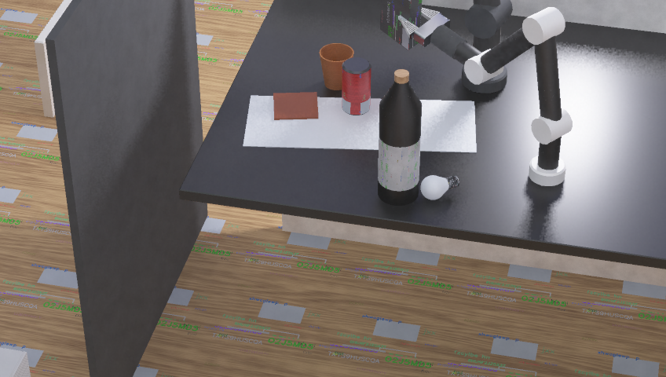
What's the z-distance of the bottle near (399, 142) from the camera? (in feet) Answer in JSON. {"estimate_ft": 10.8}
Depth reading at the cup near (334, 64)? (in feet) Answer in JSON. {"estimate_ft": 12.1}
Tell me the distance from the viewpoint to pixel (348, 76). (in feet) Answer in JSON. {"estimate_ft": 11.8}
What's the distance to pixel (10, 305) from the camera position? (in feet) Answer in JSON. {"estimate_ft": 14.3}
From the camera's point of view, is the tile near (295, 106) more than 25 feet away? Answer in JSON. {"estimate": false}
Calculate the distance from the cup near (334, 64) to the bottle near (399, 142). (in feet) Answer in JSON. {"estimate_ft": 1.5}
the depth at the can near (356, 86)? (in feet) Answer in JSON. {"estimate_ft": 11.8}
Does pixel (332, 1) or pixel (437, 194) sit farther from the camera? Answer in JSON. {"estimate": "pixel (332, 1)"}
